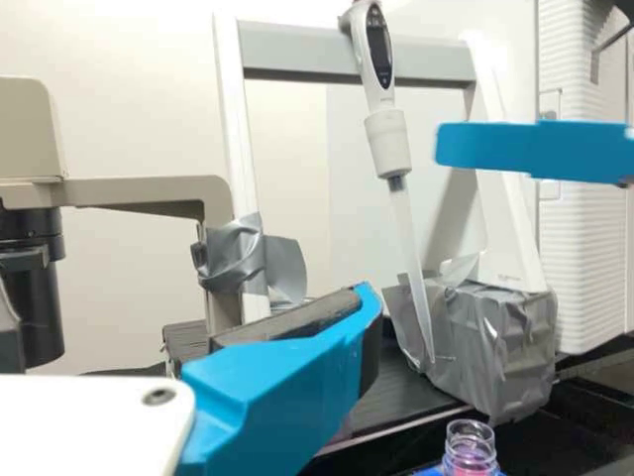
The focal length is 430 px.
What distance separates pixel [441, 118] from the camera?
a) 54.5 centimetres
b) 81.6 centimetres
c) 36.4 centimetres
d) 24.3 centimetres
a)
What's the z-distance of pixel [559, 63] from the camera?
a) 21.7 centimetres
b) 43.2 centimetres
b)
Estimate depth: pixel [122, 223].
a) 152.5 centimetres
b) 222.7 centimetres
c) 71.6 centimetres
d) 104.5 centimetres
d)
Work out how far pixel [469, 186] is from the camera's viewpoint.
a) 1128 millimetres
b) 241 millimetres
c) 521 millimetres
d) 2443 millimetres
c)
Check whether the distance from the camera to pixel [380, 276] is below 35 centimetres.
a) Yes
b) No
b)
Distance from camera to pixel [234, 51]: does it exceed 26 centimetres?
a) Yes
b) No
a)
